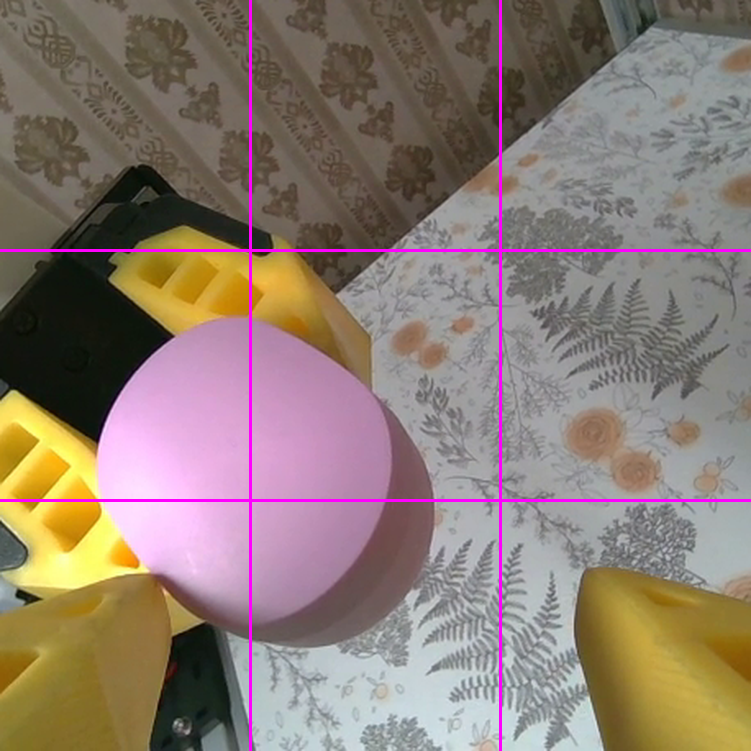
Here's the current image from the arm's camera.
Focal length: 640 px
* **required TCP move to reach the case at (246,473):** left by 0.7 inches, up by 0.7 inches, forward by 0.3 inches
